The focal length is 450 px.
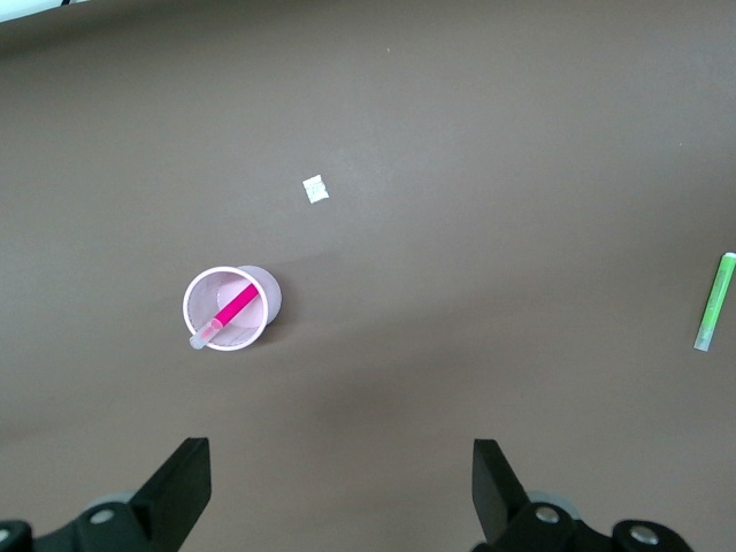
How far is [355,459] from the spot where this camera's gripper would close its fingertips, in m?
0.457

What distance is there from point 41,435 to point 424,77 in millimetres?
666

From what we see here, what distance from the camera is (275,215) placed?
551 millimetres

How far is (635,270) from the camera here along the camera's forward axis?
0.569 m

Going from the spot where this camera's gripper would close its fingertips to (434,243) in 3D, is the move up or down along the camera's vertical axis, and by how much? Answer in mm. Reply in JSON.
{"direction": "up", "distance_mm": 109}

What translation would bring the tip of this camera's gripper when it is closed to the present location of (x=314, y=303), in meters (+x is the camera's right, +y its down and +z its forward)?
(-0.062, -0.034, 0.400)

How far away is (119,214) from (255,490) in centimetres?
39.6

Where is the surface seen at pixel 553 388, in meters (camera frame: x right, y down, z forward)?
(0.239, 0.141, 0.583)

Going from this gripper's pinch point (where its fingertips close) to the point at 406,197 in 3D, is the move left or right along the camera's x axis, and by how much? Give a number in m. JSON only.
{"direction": "right", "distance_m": 0.054}

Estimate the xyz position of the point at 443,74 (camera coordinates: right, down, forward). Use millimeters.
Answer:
(87, -251, 537)

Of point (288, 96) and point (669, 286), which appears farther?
point (669, 286)

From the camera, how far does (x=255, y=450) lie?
58.3 cm

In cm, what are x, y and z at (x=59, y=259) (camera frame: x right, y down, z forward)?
(-38.9, -2.7, 55.0)

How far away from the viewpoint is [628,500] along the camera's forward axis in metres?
0.603

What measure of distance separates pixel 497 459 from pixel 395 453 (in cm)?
48.8

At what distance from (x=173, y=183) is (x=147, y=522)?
0.505m

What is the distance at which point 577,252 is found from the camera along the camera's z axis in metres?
0.565

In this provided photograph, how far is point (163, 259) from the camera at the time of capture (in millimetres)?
553

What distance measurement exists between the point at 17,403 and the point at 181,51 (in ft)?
1.607

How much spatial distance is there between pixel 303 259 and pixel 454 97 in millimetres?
272

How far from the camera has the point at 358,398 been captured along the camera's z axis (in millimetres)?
578

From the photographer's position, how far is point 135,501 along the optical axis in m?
0.116

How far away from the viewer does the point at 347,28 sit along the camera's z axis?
52.9 cm

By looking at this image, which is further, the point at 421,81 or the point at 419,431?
the point at 419,431
